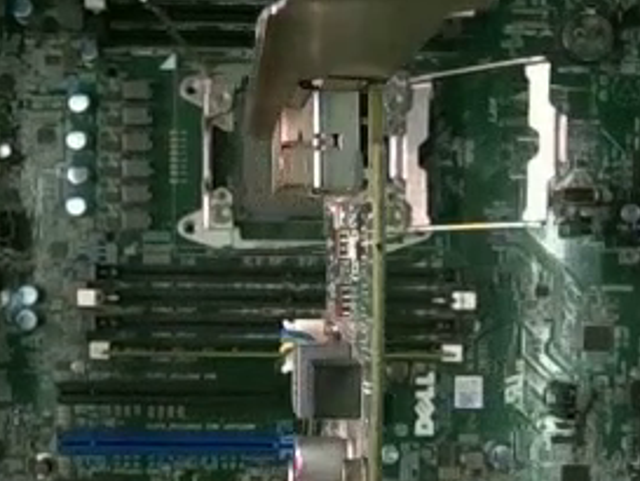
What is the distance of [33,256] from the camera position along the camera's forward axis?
14.55 inches

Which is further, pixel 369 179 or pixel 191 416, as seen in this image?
pixel 191 416

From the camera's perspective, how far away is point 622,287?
15.36 inches

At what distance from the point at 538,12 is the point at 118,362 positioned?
8.76 inches

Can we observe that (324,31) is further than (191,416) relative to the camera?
No

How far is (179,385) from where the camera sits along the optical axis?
0.369 m

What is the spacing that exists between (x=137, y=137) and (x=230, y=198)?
0.147 ft

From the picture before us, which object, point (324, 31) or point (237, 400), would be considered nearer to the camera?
point (324, 31)

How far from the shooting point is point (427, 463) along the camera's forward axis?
37.8 centimetres

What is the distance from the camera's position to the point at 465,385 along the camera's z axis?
381mm

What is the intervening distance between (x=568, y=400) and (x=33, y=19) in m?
0.266

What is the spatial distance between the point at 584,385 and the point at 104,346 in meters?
0.197

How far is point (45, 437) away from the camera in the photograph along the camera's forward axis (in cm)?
36.6

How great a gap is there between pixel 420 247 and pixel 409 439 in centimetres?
7.9

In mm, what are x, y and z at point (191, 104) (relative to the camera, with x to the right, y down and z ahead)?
(-53, -55, 378)

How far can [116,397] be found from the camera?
36.0 centimetres

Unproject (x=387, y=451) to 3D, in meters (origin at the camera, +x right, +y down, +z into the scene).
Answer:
(0.028, 0.086, 0.375)

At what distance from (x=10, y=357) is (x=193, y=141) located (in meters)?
0.115

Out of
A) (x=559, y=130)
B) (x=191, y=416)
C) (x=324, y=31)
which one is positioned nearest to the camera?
(x=324, y=31)

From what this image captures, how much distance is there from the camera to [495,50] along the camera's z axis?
0.390m

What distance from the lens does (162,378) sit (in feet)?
1.212

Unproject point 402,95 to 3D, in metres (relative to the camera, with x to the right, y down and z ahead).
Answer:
(0.032, -0.057, 0.380)

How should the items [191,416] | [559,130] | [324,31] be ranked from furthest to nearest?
[191,416] > [559,130] > [324,31]
